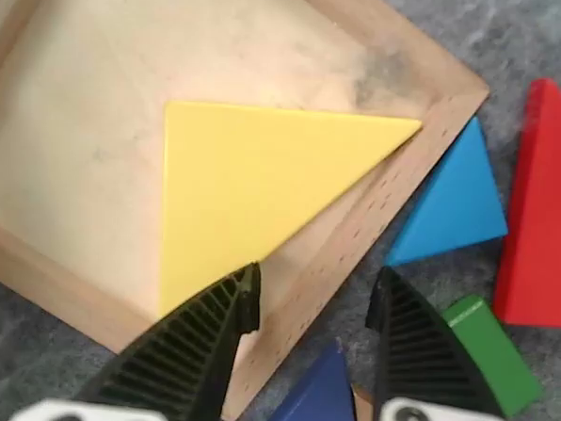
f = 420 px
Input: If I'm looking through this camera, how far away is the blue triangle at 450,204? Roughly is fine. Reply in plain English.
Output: I'd say 117mm.
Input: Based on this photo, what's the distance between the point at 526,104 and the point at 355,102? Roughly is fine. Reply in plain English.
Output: Best guess: 47mm.
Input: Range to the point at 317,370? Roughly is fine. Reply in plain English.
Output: Close to 124mm.
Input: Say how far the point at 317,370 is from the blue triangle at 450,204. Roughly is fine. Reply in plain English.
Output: roughly 61mm
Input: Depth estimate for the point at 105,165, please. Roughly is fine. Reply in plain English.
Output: About 120mm from the camera.
